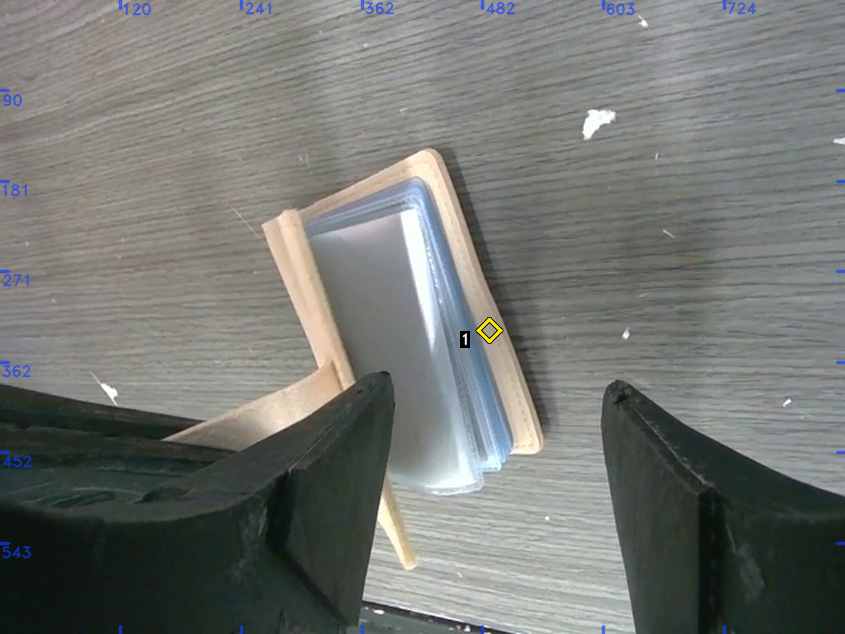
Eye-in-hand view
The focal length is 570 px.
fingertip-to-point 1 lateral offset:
Left 0.1 inches
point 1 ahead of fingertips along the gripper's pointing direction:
1.1 inches
